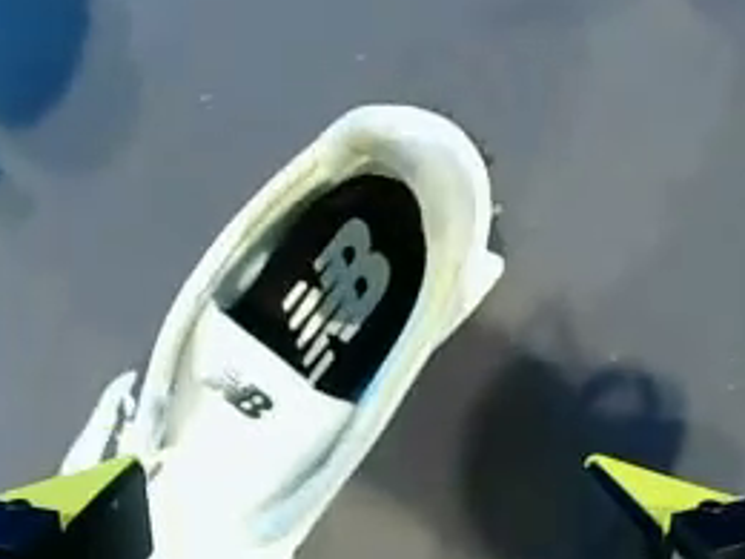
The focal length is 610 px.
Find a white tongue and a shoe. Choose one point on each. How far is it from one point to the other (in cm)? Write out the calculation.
White tongue: pixel (247, 425), depth: about 17.6 cm
Shoe: pixel (299, 331), depth: about 22.6 cm
Offset across the image: about 2.4 cm
Depth offset = 22.6 - 17.6 = 5.0 cm
Total distance = sqrt(offset across the image^2 + depth offset^2) = sqrt(2.4^2 + 5.0^2) = 5.5 cm
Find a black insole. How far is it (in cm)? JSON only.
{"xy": [345, 268], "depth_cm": 22.4}
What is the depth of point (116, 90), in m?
0.280
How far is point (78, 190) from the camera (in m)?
0.277
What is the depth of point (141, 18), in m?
0.282
